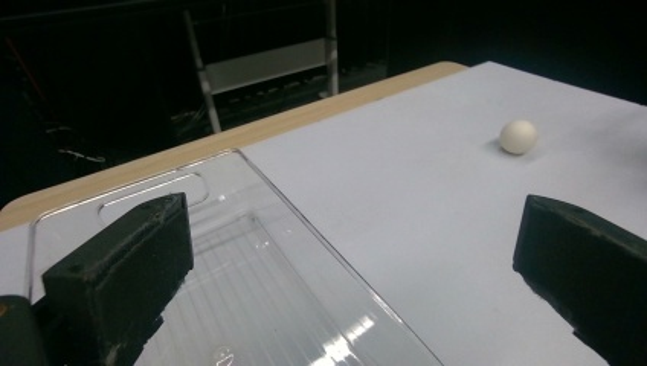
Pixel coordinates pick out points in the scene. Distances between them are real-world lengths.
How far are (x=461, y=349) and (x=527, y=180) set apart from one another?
0.737ft

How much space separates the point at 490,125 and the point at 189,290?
42.6 centimetres

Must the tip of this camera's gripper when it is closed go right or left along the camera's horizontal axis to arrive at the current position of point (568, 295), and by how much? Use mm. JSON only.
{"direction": "right", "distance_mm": 42}

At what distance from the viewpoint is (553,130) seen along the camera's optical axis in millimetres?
443

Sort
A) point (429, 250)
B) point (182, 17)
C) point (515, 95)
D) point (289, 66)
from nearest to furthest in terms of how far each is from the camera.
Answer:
1. point (429, 250)
2. point (515, 95)
3. point (182, 17)
4. point (289, 66)

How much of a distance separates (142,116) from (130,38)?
11.83 inches

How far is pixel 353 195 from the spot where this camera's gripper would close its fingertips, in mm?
246

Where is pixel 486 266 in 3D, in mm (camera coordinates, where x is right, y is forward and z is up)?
(139, 282, -71)

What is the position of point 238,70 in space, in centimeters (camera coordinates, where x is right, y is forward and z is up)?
(-43.3, 169.1, 57.4)

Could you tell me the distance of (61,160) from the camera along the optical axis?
1.11 metres

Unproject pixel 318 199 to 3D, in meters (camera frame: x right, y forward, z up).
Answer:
(-0.006, 0.358, -0.017)

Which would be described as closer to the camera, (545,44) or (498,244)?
(498,244)

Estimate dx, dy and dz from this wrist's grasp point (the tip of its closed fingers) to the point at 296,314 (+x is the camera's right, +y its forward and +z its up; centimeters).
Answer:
(-3.0, 13.9, -9.3)

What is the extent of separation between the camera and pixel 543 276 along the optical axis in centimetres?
7.5

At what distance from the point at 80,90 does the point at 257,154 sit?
1210 mm

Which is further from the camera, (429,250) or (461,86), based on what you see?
(461,86)

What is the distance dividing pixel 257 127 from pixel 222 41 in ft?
4.68

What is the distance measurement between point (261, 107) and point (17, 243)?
1823 mm

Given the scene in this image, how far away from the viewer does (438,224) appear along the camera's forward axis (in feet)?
1.05

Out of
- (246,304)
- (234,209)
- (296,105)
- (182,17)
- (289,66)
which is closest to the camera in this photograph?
(246,304)

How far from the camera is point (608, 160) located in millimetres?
388

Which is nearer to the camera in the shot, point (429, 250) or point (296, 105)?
point (429, 250)

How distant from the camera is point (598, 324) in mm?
63

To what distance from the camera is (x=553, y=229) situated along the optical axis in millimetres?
72

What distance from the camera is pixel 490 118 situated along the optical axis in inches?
18.80

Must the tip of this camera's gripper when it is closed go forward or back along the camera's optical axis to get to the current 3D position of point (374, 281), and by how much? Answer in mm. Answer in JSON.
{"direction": "forward", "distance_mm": 162}

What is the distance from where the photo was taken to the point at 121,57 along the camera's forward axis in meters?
1.18
